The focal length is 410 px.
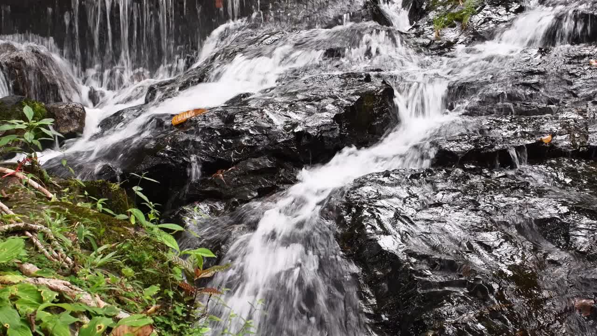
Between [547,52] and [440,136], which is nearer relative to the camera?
[440,136]

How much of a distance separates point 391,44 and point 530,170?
193 inches

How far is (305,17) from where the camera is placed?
11.9 m

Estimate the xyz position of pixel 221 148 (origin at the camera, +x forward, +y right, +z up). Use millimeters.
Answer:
(5402, -1006, 260)

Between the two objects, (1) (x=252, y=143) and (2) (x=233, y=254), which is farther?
(1) (x=252, y=143)

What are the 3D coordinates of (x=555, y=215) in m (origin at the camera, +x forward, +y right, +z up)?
(3.67, 2.29, -0.42)

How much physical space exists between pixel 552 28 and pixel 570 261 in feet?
21.8

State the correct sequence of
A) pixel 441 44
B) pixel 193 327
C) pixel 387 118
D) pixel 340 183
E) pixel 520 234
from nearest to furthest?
pixel 193 327 < pixel 520 234 < pixel 340 183 < pixel 387 118 < pixel 441 44

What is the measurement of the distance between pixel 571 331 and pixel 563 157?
2.99 metres

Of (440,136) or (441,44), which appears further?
(441,44)

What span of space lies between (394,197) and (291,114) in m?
2.25

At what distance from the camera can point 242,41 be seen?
10797 mm

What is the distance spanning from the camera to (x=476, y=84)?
21.9 ft

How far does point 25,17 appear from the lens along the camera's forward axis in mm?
12227

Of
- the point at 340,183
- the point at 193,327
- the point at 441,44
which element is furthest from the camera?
the point at 441,44

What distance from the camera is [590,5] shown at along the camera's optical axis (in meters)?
8.20

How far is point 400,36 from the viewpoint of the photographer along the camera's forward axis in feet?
30.3

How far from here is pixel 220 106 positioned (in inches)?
266

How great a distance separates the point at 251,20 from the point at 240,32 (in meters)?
0.70

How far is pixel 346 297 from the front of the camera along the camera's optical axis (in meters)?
3.08

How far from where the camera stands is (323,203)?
4379 millimetres

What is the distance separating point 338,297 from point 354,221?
2.79 ft

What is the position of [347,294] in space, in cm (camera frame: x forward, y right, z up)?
(311, 37, -95)
